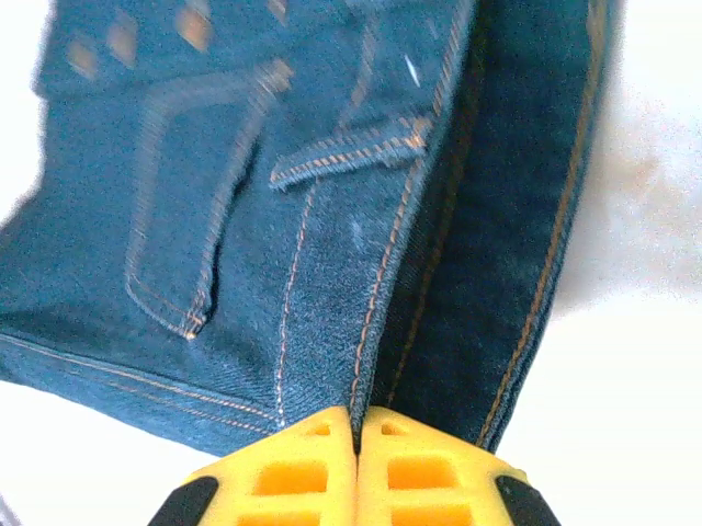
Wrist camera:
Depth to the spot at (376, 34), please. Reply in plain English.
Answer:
The spot at (376, 34) appears at a camera distance of 16.4 centimetres.
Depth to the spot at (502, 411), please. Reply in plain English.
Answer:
The spot at (502, 411) appears at a camera distance of 12.8 centimetres.
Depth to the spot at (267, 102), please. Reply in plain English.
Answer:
The spot at (267, 102) appears at a camera distance of 19.9 centimetres.
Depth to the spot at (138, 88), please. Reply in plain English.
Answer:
The spot at (138, 88) appears at a camera distance of 25.9 centimetres.
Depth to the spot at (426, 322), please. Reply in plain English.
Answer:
The spot at (426, 322) appears at a camera distance of 14.3 centimetres.
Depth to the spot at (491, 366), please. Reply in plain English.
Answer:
The spot at (491, 366) appears at a camera distance of 13.3 centimetres.
